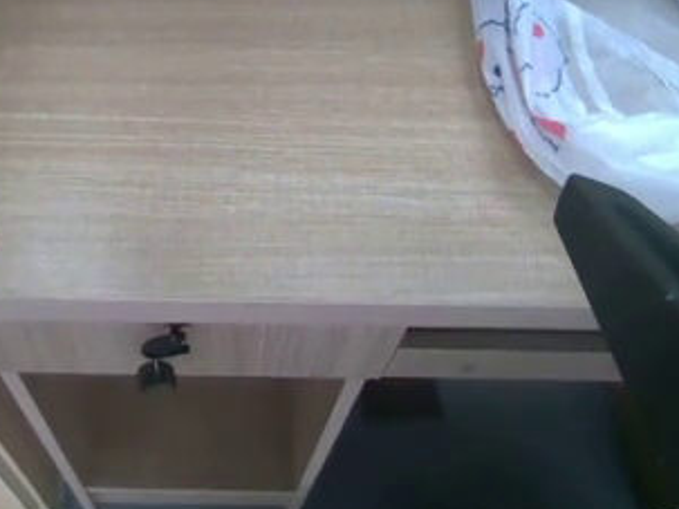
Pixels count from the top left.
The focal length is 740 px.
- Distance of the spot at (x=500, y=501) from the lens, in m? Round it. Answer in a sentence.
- From the lens, the spot at (x=500, y=501) is about 1.12 m away.
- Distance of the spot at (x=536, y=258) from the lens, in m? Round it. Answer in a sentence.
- From the lens, the spot at (x=536, y=258) is about 0.45 m away.
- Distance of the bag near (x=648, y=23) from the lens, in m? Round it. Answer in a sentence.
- From the lens, the bag near (x=648, y=23) is about 0.57 m away.
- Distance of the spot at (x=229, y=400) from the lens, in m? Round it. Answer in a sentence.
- From the lens, the spot at (x=229, y=400) is about 0.98 m away.
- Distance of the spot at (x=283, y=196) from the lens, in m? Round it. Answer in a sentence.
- From the lens, the spot at (x=283, y=196) is about 0.44 m away.
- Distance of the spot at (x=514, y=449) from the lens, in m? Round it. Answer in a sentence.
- From the lens, the spot at (x=514, y=449) is about 1.16 m away.
